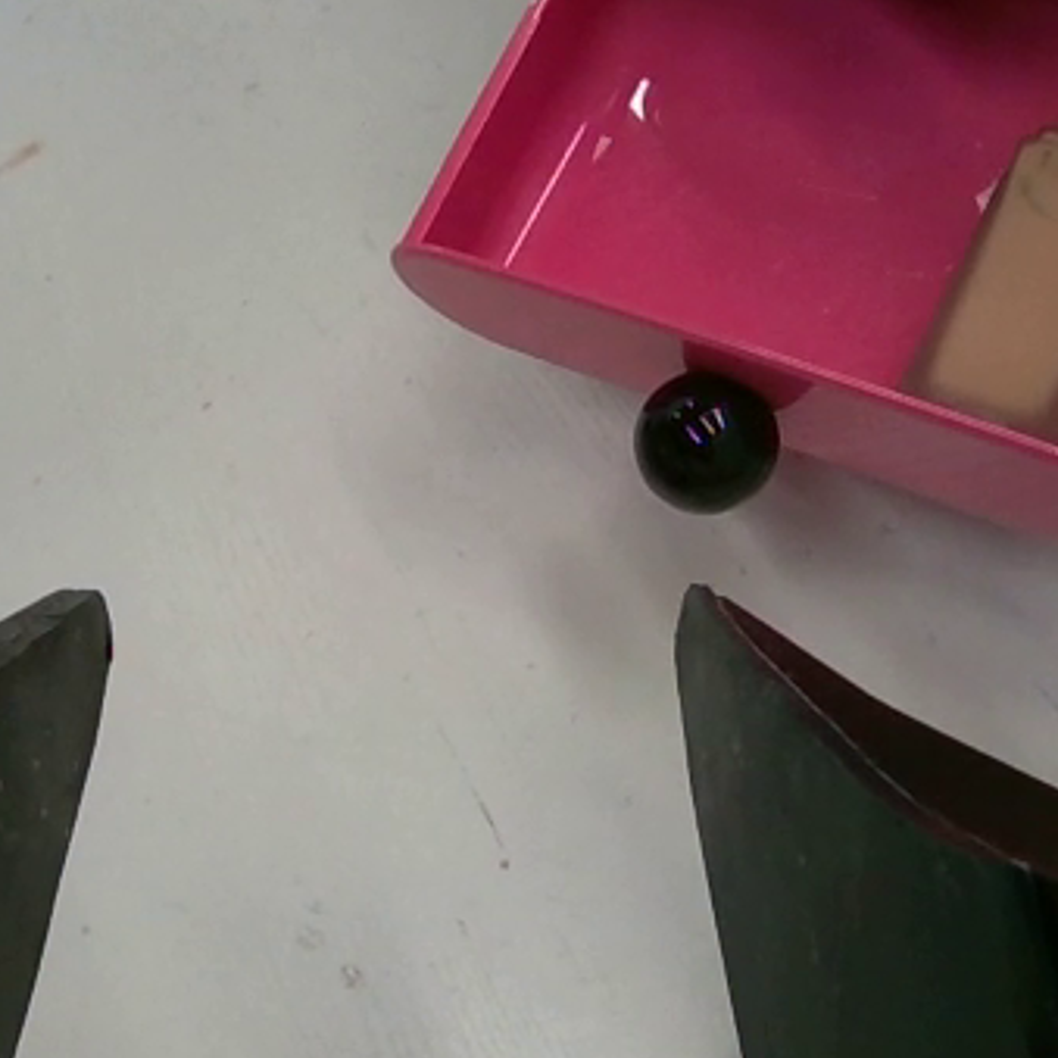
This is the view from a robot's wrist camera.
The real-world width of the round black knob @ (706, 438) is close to 0.029 meters.
